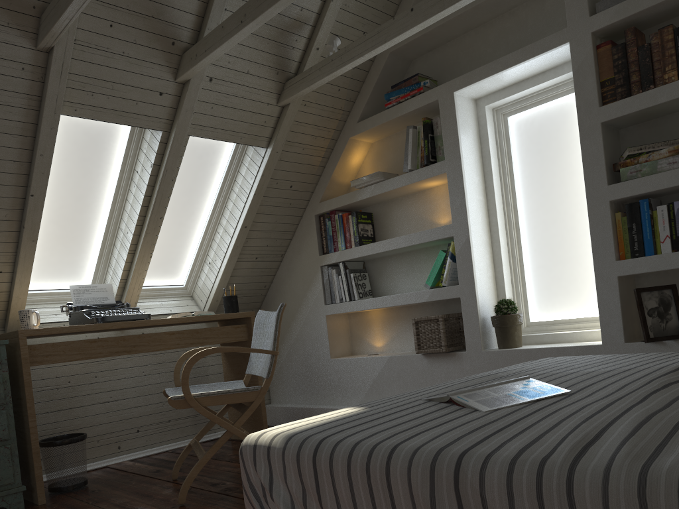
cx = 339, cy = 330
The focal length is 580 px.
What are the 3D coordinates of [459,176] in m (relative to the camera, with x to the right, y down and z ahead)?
(0.61, -0.79, 2.98)

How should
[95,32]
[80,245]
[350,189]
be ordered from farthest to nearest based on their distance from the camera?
1. [350,189]
2. [80,245]
3. [95,32]

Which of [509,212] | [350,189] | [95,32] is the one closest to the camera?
[95,32]

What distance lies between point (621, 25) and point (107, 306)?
2.83m

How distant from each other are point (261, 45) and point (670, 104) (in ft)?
6.04

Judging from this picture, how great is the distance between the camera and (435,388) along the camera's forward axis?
5.25ft

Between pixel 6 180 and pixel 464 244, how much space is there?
7.10ft

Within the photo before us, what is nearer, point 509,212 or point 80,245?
point 509,212

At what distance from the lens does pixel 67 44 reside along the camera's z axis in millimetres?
2307

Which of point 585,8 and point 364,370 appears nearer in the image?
point 585,8

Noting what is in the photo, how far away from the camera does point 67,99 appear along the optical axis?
8.17 ft

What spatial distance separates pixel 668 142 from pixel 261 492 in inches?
84.0

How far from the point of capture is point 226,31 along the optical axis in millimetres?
2393

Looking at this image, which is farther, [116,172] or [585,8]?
[116,172]

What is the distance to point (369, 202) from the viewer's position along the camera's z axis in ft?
11.7

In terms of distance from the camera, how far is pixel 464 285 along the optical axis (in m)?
3.01

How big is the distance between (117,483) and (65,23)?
2.05m

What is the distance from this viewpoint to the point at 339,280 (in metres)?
3.68

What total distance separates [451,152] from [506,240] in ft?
1.82

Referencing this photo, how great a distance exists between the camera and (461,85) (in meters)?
2.92

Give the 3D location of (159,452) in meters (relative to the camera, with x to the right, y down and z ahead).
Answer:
(-1.11, 0.76, 3.61)

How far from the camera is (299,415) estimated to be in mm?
3941

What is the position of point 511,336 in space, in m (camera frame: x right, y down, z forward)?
(0.85, 0.03, 2.89)
